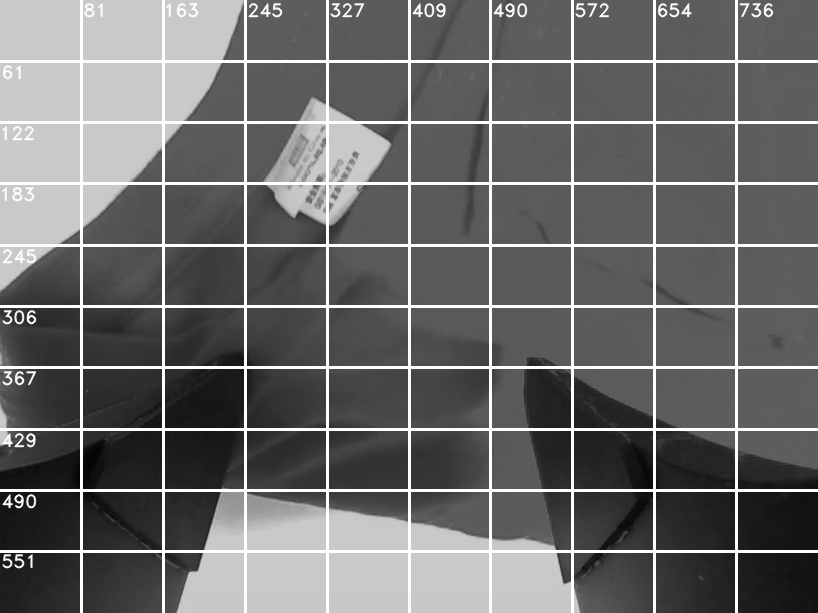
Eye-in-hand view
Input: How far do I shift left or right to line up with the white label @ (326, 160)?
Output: Left by 1.4cm
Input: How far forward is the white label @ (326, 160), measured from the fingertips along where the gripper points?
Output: 3.4cm
